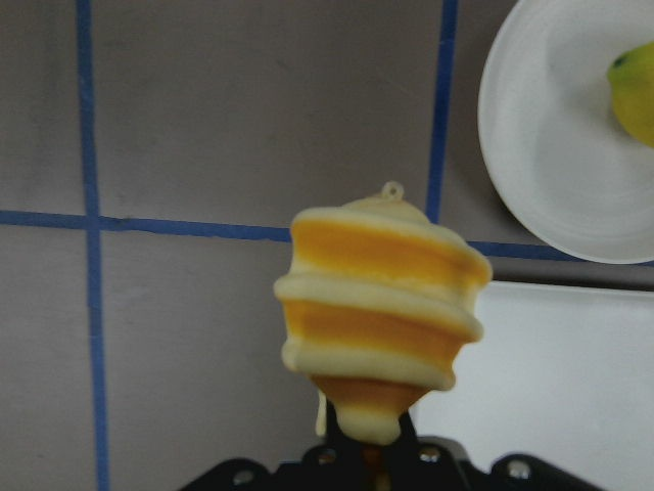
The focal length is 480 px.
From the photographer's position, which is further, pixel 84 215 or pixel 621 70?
pixel 84 215

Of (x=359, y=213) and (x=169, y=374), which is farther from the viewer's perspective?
(x=169, y=374)

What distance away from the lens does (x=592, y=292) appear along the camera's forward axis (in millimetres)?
328

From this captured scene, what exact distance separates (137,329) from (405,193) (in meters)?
0.217

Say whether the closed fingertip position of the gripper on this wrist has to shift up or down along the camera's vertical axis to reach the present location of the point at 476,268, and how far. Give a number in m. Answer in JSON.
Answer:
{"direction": "up", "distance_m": 0.052}

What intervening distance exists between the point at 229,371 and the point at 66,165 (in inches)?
7.28

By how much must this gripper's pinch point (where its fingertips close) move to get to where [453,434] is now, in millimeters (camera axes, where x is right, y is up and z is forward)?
(82, -85, 199)

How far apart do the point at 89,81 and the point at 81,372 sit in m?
0.210

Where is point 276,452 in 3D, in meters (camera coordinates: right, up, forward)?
(-0.041, -0.160, 0.368)

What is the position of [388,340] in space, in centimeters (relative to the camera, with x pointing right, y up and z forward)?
(1.5, -2.3, 11.8)

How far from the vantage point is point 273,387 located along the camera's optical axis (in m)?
0.357

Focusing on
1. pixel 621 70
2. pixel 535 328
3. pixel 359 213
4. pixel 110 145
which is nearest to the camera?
pixel 359 213

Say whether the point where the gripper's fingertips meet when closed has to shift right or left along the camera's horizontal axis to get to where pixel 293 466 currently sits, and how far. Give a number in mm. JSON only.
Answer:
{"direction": "left", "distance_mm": 20}

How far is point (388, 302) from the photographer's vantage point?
117 millimetres

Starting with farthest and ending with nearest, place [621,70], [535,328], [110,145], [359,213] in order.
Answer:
[535,328]
[110,145]
[621,70]
[359,213]

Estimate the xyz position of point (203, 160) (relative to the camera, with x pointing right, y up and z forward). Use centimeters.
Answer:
(-8.6, 5.8, 32.5)

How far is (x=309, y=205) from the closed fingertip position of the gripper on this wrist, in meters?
0.193

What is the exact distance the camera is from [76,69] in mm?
313

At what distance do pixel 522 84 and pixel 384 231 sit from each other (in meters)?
0.242

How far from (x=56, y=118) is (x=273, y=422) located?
26.6 cm

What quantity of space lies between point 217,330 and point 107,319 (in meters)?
0.080

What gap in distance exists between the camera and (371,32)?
0.309 meters

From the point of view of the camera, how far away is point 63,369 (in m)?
0.354

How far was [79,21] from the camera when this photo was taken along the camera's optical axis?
307 mm

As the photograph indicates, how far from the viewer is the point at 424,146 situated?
0.324 meters

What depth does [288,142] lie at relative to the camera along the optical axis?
32.3cm
